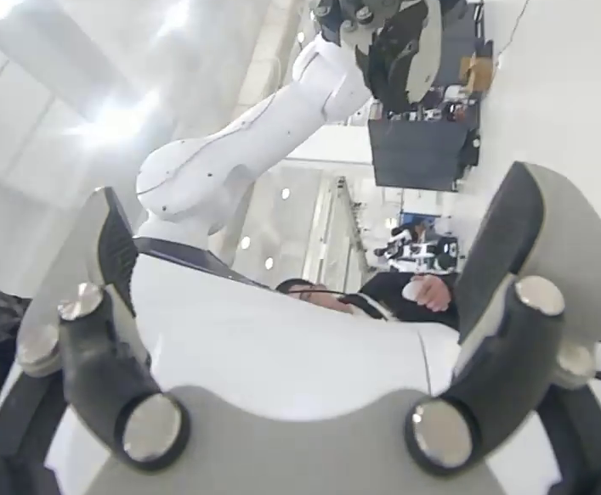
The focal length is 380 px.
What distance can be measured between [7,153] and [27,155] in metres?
0.194

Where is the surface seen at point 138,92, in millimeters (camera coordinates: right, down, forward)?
(-2211, -2113, 4781)

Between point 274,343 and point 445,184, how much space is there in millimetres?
5762

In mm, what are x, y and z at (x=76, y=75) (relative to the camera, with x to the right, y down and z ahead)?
(-2665, -2055, 4132)

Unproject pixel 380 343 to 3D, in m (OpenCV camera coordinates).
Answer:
(0.082, 0.091, 0.420)

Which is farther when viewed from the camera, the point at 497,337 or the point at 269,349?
the point at 269,349

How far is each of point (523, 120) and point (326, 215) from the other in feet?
14.453

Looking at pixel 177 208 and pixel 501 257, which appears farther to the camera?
pixel 177 208

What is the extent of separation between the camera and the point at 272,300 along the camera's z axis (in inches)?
17.65

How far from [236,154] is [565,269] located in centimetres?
46.9

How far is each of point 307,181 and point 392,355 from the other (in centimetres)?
676.9

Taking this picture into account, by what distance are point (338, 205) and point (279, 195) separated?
1.231 meters

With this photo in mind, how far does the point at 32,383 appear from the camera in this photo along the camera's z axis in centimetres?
7.8

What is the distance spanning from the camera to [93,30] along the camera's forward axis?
393.9 cm

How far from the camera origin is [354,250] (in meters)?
7.828

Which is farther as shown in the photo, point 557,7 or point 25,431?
point 557,7

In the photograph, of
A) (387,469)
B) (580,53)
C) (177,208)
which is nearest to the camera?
(387,469)

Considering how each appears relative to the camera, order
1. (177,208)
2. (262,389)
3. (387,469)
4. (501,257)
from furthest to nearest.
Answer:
(177,208) → (262,389) → (501,257) → (387,469)

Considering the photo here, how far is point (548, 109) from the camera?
8.025ft

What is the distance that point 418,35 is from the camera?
0.572 feet

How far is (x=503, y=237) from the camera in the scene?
0.087 m

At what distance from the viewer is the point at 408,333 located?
0.434 metres

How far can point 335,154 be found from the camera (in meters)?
6.531
